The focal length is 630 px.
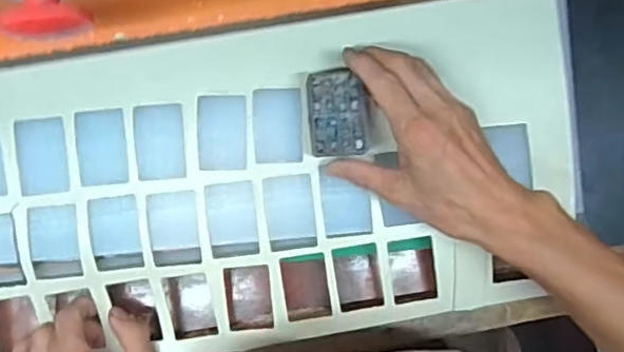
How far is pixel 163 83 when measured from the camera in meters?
0.50

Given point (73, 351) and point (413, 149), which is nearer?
point (413, 149)

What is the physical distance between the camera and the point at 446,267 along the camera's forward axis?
1.663ft

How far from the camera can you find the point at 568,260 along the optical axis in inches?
15.95

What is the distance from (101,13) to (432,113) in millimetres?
216

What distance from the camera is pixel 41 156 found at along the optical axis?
494 mm

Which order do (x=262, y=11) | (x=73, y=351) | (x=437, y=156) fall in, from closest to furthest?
(x=262, y=11) < (x=437, y=156) < (x=73, y=351)

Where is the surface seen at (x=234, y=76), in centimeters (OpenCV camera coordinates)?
(-6.1, -7.8, 49.7)

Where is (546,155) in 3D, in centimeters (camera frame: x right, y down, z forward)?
(19.1, -1.7, 51.8)

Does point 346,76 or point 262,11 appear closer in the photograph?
point 262,11

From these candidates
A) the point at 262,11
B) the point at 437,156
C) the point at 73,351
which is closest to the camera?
the point at 262,11

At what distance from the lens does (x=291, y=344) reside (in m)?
0.51

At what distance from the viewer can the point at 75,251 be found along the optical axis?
1.626ft

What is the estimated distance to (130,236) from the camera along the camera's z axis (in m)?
0.50

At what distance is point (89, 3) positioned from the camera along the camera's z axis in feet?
1.10

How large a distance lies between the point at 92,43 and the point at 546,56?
1.141ft

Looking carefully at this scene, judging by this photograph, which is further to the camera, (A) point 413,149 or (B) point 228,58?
(B) point 228,58

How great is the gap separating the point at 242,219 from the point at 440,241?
0.16m

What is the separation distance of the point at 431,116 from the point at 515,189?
0.247ft

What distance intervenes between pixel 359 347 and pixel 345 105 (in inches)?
7.71

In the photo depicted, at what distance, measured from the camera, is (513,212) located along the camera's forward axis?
41.8 centimetres

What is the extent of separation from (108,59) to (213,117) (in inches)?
3.64

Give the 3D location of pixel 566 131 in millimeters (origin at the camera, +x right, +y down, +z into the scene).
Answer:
(204, -36, 510)
